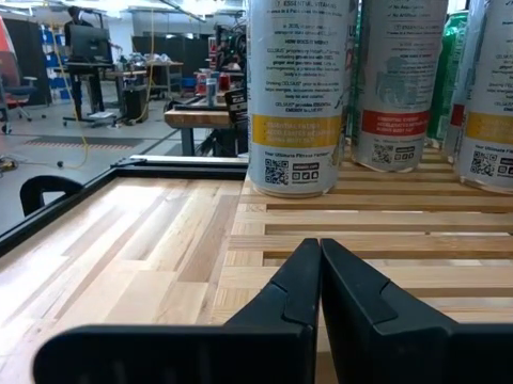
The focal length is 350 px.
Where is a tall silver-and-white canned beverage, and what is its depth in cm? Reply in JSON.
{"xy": [298, 27], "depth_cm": 17.4}
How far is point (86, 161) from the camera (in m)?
3.650
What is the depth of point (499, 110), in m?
0.212
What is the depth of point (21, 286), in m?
0.388
